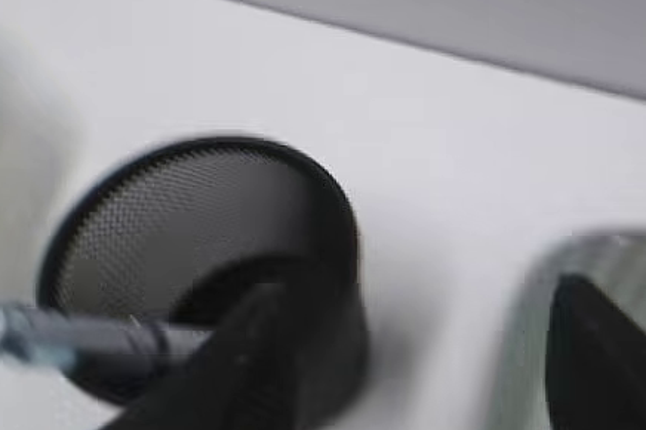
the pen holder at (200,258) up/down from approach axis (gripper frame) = Down: 6 cm.
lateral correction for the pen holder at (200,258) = Left.
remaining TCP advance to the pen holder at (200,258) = 13 cm.
